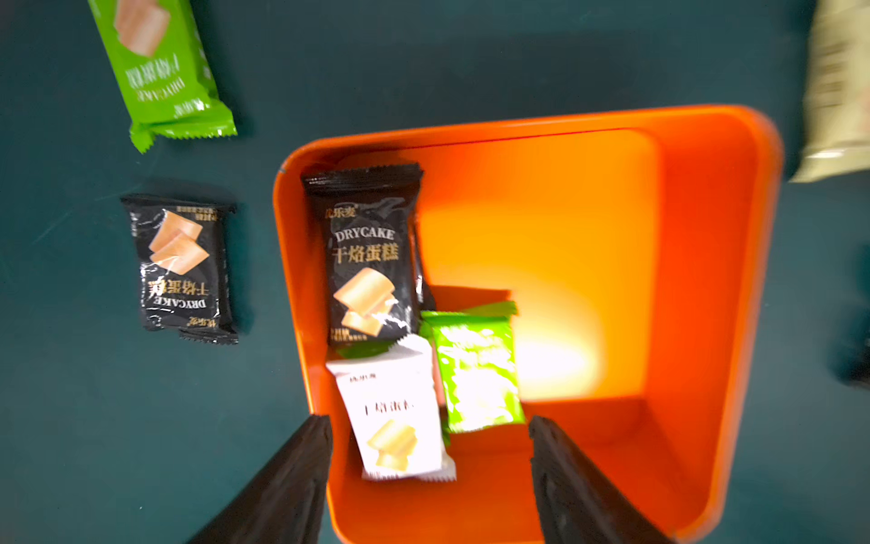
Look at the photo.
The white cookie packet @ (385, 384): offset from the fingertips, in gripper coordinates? Left 24 millimeters, down 32 millimeters, forward 51 millimeters.
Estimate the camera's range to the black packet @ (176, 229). 161 millimeters.
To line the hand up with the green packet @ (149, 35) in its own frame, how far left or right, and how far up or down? Left 133 millimeters, up 115 millimeters.
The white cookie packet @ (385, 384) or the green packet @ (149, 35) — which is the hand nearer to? The white cookie packet.
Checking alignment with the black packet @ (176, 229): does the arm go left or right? Left.
